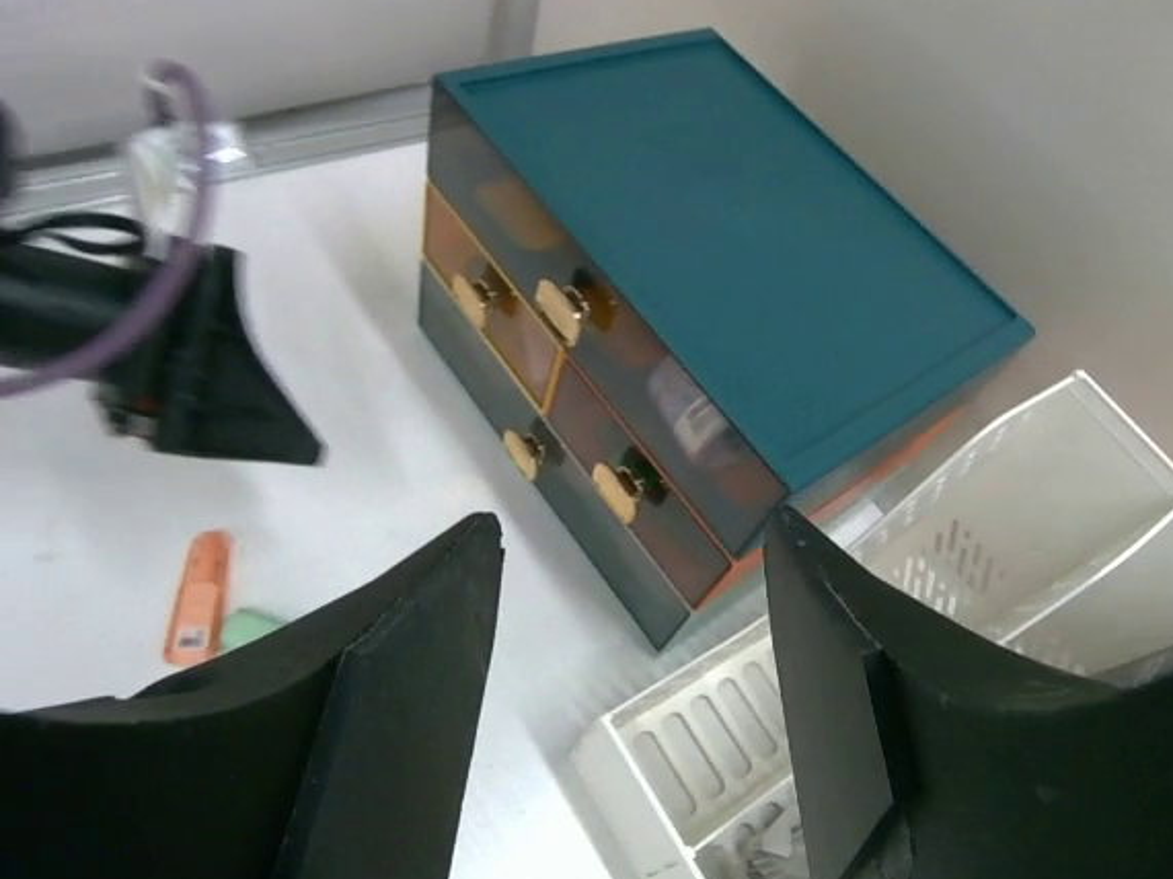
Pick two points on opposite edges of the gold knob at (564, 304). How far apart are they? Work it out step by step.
Physical size ≈ 3.5 cm
Opposite edges: (547, 280), (582, 331)
Size in the image = √((582 − 547)² + (331 − 280)²) = 62 px
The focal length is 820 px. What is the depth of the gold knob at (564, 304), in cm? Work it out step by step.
Distance = focal length × physical size ÷ size in the image = 820 × 3.5 ÷ 62 = 46.3 cm
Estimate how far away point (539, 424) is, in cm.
55.7
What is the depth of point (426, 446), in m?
0.600
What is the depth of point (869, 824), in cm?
7.4
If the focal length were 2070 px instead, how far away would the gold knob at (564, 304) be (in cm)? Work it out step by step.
Distance = focal length × physical size ÷ size in the image = 2070 × 3.5 ÷ 62 = 116.9 cm
